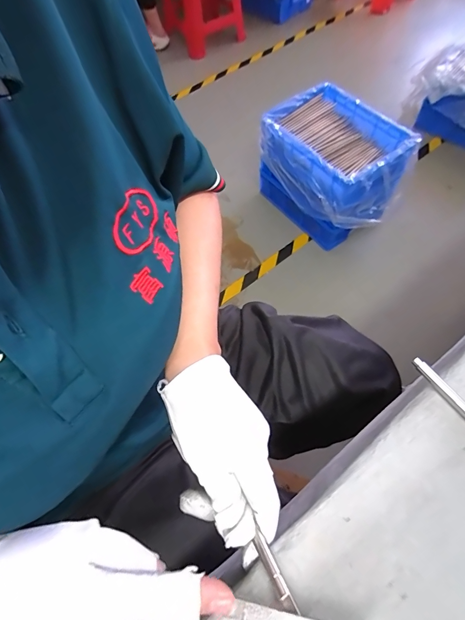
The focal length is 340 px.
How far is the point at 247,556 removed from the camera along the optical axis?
0.219m

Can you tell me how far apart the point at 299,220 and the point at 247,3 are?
1.177m

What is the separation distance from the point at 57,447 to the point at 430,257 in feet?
5.174

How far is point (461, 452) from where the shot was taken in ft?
0.755

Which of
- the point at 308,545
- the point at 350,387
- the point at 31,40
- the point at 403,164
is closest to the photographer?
the point at 31,40

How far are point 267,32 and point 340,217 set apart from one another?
1.259 metres

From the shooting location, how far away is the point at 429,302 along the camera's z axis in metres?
1.444

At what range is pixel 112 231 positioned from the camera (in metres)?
0.186

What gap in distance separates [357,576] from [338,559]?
12 millimetres

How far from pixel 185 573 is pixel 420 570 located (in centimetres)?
13.6

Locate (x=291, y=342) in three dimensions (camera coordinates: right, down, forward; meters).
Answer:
(0.079, 0.043, 0.462)

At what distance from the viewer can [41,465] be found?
178 millimetres

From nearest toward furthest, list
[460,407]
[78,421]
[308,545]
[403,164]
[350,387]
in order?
[78,421], [308,545], [460,407], [350,387], [403,164]

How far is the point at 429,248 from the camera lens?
4.716 feet

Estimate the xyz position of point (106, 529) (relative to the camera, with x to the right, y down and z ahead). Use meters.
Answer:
(-0.075, 0.130, 0.204)

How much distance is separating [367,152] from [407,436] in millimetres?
1072

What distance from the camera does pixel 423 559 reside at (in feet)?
0.663

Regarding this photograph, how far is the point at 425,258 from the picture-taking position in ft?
4.758

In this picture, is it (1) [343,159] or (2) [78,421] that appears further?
(1) [343,159]

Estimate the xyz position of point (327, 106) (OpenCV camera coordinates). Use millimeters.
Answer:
(312, -667, 1128)

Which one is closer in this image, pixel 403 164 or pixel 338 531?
pixel 338 531

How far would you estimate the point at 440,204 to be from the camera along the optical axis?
1.409m
